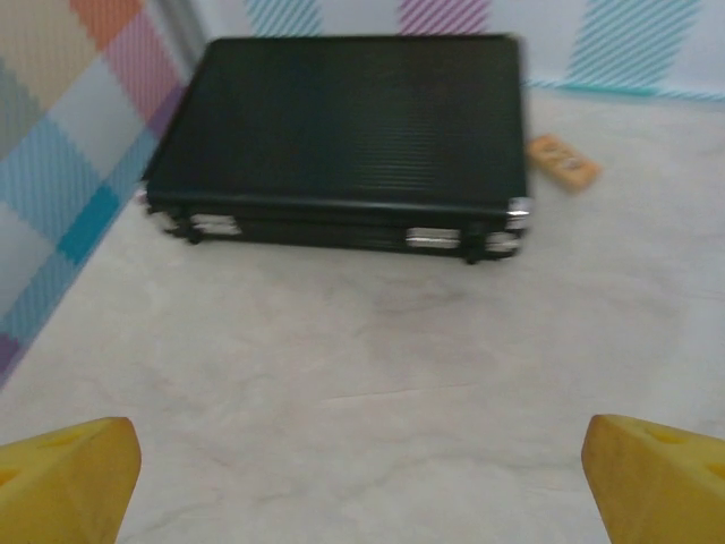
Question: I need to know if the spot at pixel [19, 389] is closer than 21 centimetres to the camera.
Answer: no

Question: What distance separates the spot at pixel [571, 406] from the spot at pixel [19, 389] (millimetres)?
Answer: Somewhere around 397 millimetres.

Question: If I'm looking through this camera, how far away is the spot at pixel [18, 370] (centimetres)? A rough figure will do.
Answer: It's 34 centimetres away.

